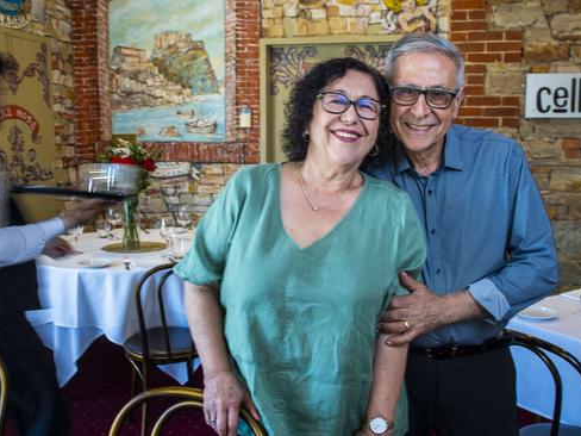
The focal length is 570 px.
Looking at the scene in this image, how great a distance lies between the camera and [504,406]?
1592mm

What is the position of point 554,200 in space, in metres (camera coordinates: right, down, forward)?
(1.92, -0.13, 4.20)

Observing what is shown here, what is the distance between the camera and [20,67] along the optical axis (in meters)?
4.73

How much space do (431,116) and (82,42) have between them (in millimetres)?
4957

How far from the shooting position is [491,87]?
412 cm

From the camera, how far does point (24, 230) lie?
7.25 feet

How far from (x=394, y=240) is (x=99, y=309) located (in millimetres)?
2260

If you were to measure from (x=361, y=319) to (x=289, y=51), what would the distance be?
4.49 meters

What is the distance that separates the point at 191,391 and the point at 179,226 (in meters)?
3.78

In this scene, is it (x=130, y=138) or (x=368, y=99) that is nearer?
(x=368, y=99)

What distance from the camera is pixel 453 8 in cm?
409

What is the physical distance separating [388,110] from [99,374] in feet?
10.3

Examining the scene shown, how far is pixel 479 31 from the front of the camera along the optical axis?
407cm

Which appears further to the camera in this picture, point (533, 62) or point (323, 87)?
point (533, 62)

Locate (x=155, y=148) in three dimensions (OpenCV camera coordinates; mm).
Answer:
(-1327, -684, 5638)

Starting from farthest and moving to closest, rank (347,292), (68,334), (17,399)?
(68,334), (17,399), (347,292)

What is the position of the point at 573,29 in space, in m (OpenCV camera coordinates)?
(1.97, -1.32, 4.01)

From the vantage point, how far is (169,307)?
329cm

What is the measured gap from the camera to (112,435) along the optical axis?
1.25 metres

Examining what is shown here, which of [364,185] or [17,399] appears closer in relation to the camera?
[364,185]

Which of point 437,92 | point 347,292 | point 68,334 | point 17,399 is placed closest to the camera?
point 347,292

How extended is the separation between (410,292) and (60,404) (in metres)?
1.60

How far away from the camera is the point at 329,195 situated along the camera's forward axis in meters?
1.41
